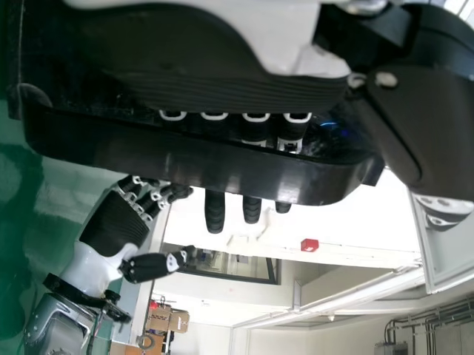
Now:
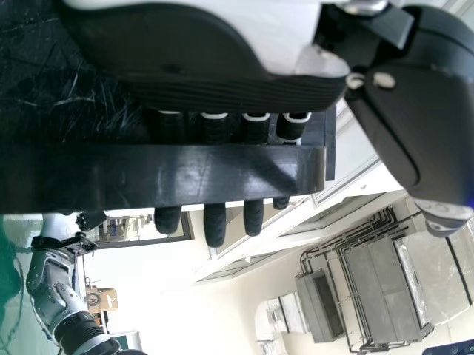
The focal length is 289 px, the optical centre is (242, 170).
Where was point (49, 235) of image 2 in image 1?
[71, 281]
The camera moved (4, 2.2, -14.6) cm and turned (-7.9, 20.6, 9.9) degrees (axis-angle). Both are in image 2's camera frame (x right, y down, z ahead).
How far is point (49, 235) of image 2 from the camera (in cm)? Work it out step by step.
Same point in image 1: (71, 281)
Lens distortion: too large to triangulate
Depth by eye ≈ 33.0 cm
